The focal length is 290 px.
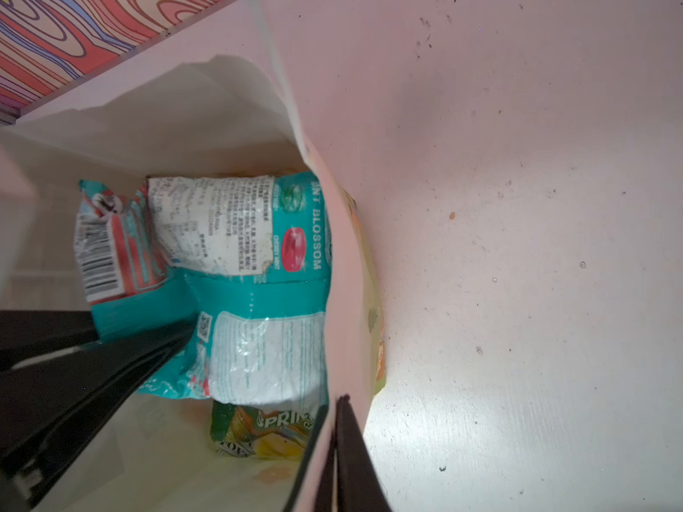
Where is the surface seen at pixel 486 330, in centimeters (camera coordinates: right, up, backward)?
(15.3, -7.3, -30.8)

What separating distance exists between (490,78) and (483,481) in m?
0.405

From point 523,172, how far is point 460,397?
0.233 meters

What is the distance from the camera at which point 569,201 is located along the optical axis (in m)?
0.299

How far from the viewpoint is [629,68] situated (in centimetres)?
29.5

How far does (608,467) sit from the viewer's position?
27.2cm

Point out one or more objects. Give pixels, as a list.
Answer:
- yellow-green packet (265, 432)

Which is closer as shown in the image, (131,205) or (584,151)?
(131,205)

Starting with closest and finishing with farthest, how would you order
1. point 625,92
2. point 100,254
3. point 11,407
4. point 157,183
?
point 11,407 < point 100,254 < point 157,183 < point 625,92

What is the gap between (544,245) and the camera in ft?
0.987

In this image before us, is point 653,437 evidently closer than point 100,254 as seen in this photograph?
No

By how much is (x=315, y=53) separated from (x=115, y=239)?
37.3cm

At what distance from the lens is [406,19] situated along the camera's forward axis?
1.198 feet

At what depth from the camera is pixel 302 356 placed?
0.494ft

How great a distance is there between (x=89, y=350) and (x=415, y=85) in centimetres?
38.5

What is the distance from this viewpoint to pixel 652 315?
273 mm

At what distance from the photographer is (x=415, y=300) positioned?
0.331 metres

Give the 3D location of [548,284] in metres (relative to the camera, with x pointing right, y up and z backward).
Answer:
(0.209, -0.027, -0.297)
